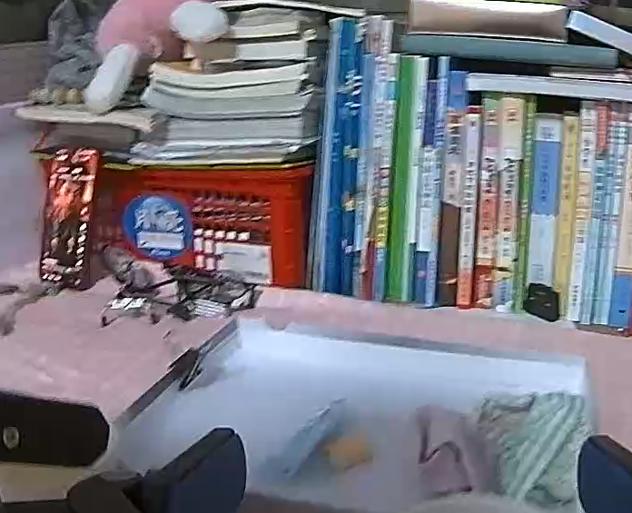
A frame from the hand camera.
In three-dimensional space, how far apart are the spot at [219, 114] and the spot at [576, 101]?
Answer: roughly 14 inches
At what distance from the camera does the spot at [170, 208] appear?
Answer: roughly 31 inches
What is the distance between the camera and the spot at [299, 330]?
Answer: roughly 23 inches
